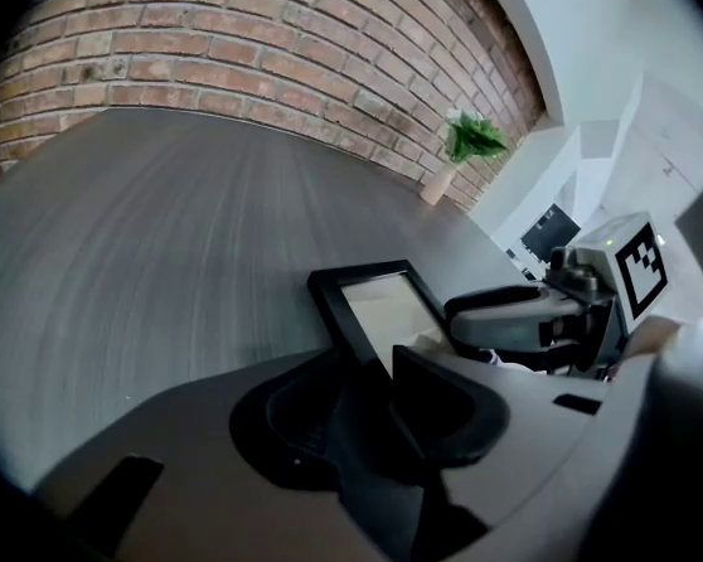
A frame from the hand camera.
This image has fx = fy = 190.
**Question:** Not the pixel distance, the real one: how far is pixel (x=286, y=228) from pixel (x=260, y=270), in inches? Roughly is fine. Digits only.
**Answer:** 2

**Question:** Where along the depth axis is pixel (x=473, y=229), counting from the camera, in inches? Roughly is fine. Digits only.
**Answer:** 22

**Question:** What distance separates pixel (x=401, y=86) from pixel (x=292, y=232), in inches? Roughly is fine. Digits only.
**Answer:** 21

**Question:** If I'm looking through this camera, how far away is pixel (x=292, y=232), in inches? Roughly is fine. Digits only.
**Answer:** 7

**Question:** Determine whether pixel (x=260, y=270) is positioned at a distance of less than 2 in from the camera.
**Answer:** No.

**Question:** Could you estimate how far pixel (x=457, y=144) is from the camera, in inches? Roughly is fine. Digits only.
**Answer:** 14

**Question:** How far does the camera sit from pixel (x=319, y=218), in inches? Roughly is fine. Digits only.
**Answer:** 8

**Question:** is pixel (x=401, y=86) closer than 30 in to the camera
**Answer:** Yes.

